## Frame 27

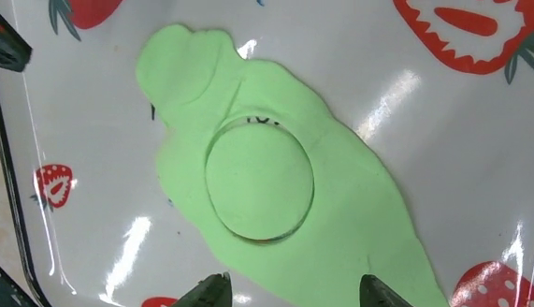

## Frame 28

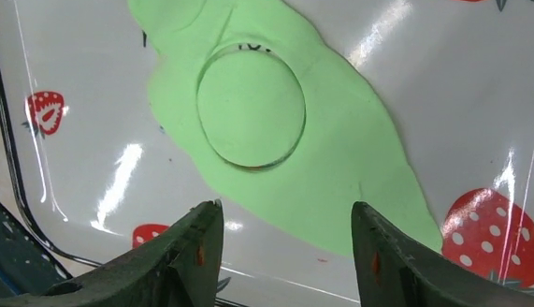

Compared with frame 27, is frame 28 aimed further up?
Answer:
no
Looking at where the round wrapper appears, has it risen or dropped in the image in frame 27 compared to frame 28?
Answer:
dropped
